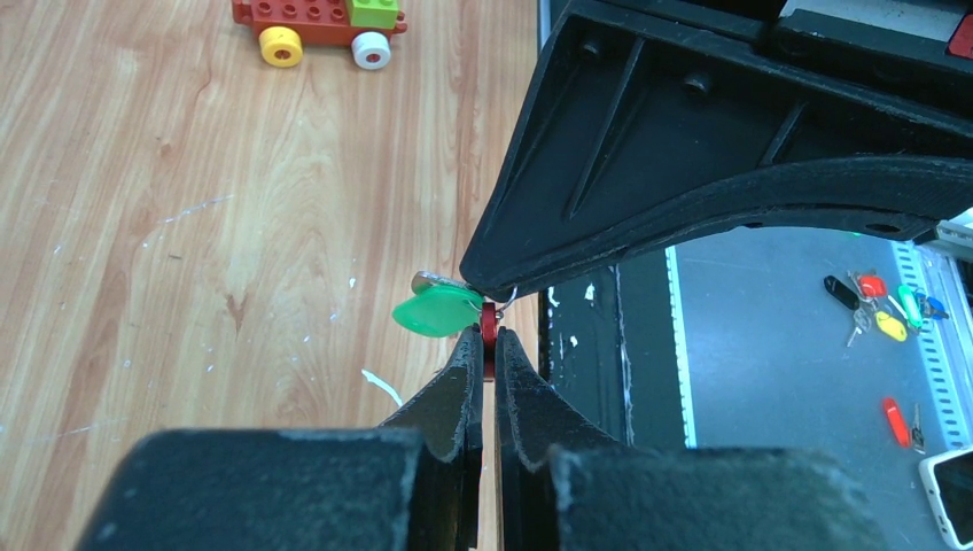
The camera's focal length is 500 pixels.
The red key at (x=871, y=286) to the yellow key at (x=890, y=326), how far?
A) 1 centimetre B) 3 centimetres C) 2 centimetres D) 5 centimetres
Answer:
D)
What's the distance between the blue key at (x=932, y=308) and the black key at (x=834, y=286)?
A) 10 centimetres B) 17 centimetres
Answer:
B)
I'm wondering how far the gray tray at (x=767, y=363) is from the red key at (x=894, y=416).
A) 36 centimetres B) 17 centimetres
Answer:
B)
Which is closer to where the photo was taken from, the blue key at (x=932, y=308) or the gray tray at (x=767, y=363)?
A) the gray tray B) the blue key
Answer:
A)
